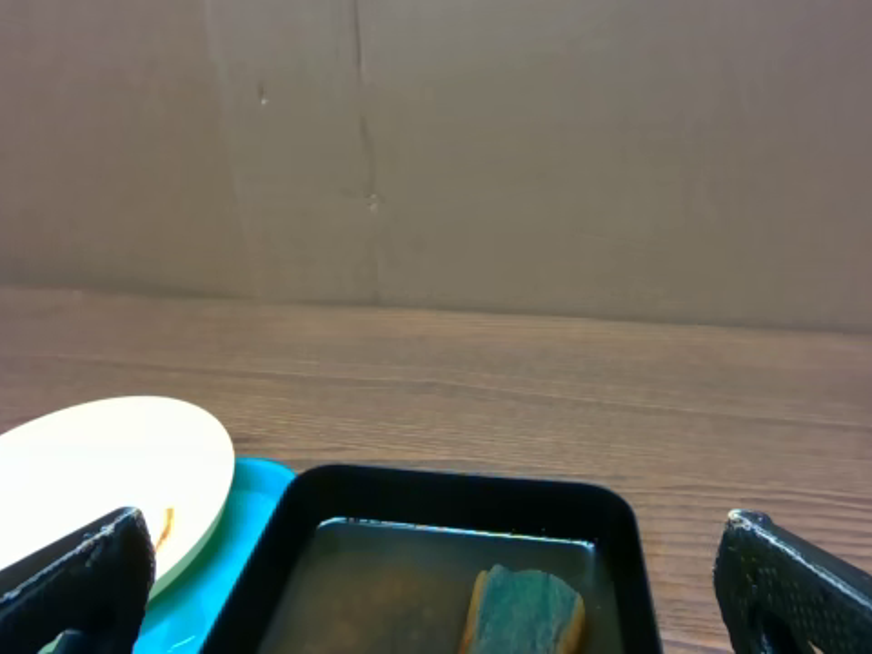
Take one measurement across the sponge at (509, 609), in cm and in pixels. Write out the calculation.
Real size ≈ 5.1 cm
Endpoints: (469, 609), (584, 609)
Size in the image = 584 − 469 = 115 px
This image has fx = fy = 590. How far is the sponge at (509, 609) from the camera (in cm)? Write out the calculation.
Depth = focal length × real size ÷ size in the image = 590 × 5.1 ÷ 115 = 26.2 cm
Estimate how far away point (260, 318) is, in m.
0.64
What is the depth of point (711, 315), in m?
0.60
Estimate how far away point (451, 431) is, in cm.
44.2
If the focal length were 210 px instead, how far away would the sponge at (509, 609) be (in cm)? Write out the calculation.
Depth = focal length × real size ÷ size in the image = 210 × 5.1 ÷ 115 = 9.3 cm
